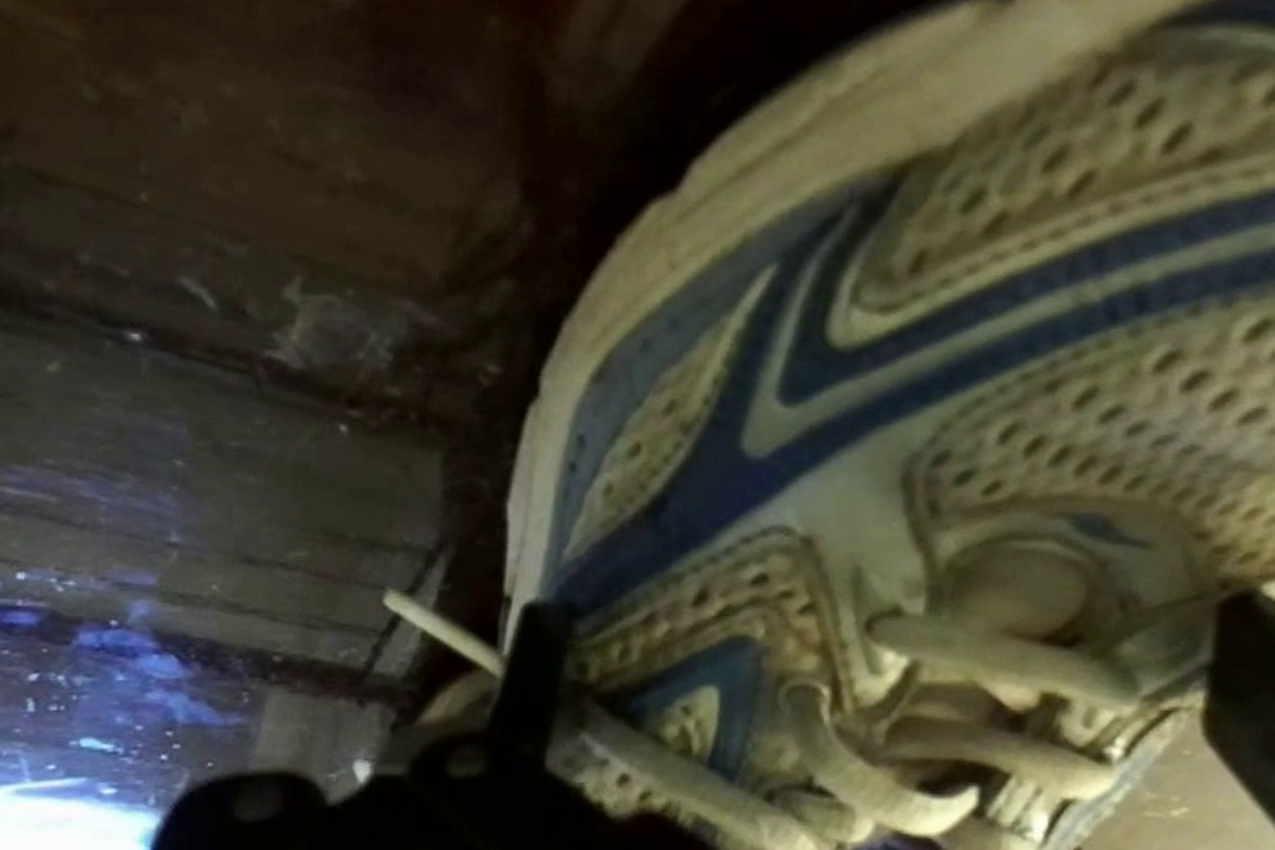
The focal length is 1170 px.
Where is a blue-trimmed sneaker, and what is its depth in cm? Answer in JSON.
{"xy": [1034, 341], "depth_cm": 13.0}
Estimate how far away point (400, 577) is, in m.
0.225
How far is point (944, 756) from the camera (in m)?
0.160
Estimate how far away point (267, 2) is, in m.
0.137
